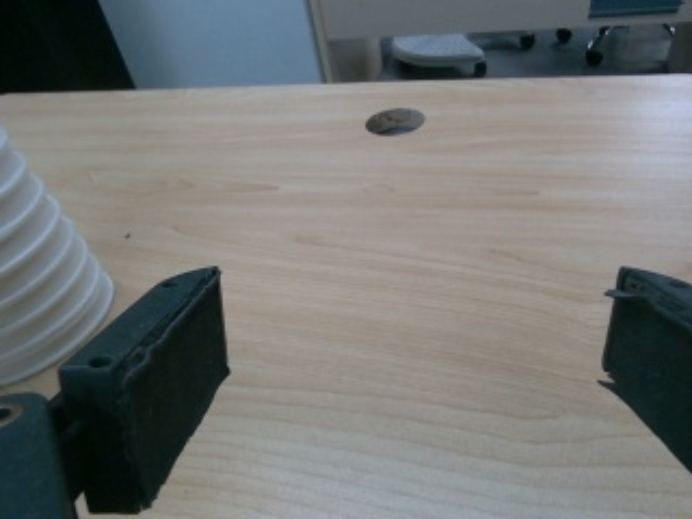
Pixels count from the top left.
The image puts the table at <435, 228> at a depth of 11 inches.
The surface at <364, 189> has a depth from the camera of 13 inches.
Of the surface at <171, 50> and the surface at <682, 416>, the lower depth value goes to the surface at <682, 416>.
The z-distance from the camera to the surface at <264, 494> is 7 inches.
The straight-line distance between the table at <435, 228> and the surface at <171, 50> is 68 inches.
